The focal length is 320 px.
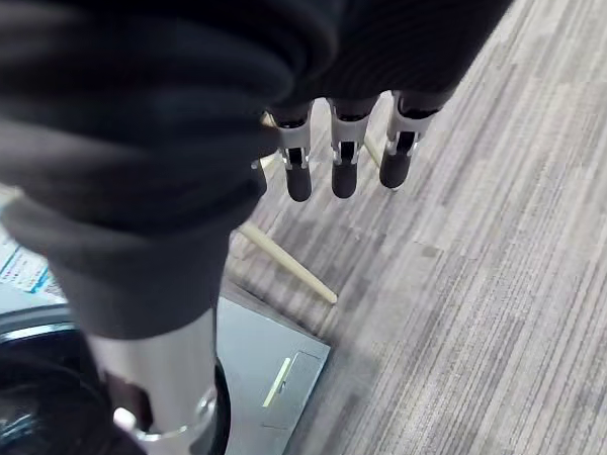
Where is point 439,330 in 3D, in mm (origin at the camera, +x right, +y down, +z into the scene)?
(249, 189, 590)

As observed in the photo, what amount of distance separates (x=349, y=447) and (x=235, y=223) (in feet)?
2.10

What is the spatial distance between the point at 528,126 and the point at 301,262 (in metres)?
0.60

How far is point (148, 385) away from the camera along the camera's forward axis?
0.07 m

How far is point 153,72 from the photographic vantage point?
0.147 feet

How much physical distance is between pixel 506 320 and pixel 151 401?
0.62 m

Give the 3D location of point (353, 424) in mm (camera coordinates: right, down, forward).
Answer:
(92, 363, 577)

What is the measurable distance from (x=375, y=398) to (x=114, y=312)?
0.62m

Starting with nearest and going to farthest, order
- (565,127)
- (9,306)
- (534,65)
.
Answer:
1. (9,306)
2. (565,127)
3. (534,65)

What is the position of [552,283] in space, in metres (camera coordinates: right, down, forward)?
(0.410, 0.093, 0.539)

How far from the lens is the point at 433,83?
0.09m

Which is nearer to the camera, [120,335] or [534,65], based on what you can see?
[120,335]

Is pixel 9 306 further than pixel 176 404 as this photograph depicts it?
Yes

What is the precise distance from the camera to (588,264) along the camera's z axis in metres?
0.53

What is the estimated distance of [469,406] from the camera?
19.87 inches

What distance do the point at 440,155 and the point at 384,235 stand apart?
9.74 inches

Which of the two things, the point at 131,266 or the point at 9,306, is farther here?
the point at 9,306

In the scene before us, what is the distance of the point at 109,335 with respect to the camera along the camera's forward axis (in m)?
0.06

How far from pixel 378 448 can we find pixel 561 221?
510mm

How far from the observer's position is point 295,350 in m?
0.57

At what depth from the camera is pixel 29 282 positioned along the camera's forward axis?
12.57 inches

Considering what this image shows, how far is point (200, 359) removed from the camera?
0.07 m

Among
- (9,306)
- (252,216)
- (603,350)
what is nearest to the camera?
(9,306)
